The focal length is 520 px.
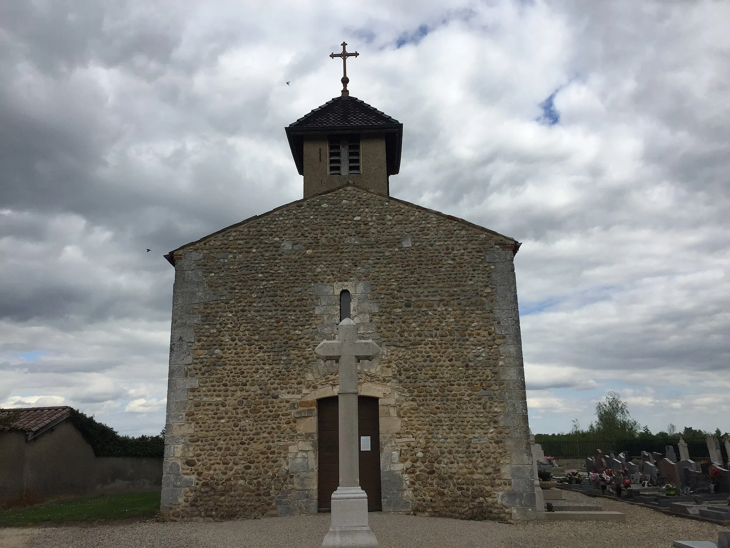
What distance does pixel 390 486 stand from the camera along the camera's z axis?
948 centimetres

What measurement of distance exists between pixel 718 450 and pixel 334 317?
37.6ft

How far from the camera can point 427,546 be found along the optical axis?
7.12 m

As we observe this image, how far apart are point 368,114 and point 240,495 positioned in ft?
33.3

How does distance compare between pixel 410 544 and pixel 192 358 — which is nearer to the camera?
pixel 410 544

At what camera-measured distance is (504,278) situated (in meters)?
10.4

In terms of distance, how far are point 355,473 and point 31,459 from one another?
38.8ft

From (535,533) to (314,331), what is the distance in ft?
16.9

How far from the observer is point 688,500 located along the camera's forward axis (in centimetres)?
1098

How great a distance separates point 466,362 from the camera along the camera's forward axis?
9984 millimetres

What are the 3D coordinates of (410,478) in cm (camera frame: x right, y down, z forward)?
(82, 372, 952)

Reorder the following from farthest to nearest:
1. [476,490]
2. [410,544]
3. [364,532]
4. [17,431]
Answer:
[17,431] → [476,490] → [410,544] → [364,532]

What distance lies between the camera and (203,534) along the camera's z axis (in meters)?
8.13

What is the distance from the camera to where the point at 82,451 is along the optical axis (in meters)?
16.0

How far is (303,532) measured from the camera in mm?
8000

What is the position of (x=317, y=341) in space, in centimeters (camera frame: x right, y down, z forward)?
(-94, 133, 1028)

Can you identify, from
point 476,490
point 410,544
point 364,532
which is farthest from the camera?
point 476,490

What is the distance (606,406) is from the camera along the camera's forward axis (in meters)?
36.4

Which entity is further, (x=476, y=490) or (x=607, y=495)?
(x=607, y=495)

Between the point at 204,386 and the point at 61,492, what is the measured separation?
8.00 meters

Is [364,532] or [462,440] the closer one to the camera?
[364,532]

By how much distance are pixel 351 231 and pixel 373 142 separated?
3.97 meters

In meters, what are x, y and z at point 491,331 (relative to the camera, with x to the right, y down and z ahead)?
(2.45, 1.12, 10.09)
